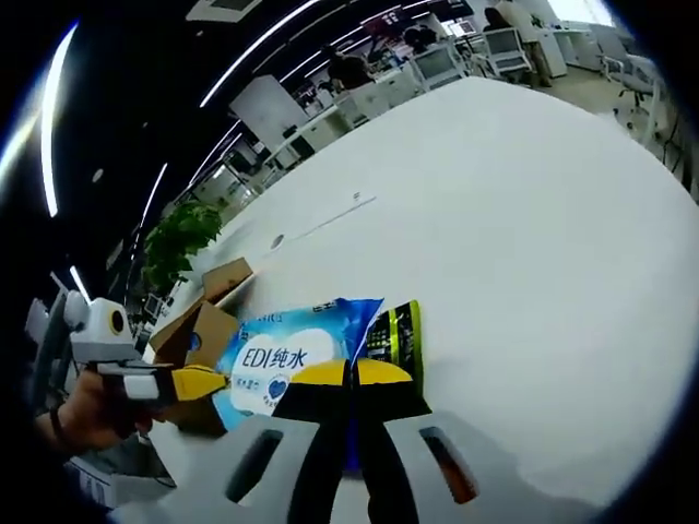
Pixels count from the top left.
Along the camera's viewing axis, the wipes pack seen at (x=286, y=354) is 5.6 inches out.
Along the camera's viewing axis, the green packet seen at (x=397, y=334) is 7.4 inches out.
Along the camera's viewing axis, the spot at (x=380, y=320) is 8.2 inches out.
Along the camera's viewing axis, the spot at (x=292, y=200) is 25.4 inches out.
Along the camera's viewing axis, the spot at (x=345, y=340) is 4.9 inches out.
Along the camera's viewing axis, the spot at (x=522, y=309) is 5.3 inches out.
